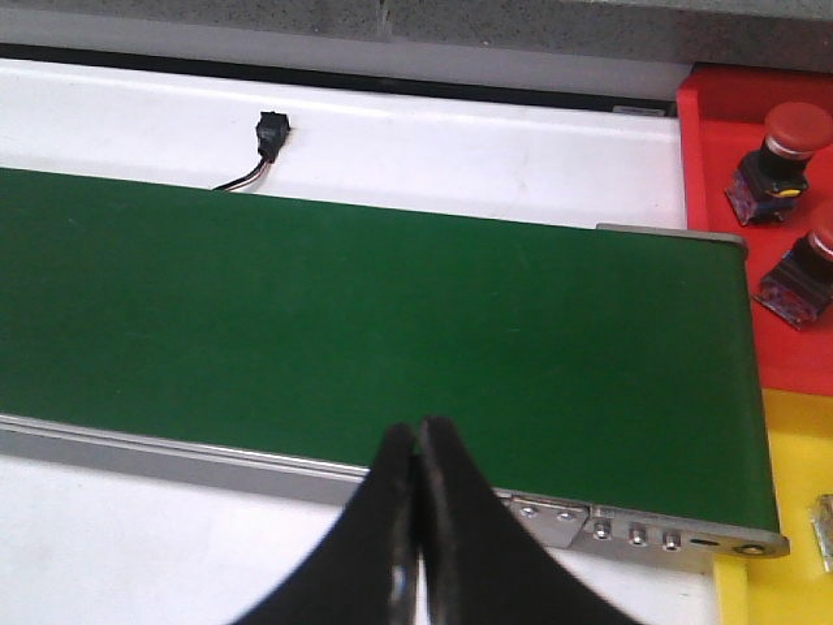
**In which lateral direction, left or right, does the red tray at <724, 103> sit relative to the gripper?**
right

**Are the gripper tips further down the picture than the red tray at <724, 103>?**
yes

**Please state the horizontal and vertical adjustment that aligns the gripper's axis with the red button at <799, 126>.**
right 21.5 centimeters / up 3.3 centimeters

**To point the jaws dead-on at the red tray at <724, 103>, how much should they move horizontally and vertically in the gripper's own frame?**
right 21.8 centimeters / up 3.8 centimeters

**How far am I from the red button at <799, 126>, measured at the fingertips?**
35.7 centimeters

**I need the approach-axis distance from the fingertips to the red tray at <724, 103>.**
38.7 centimeters

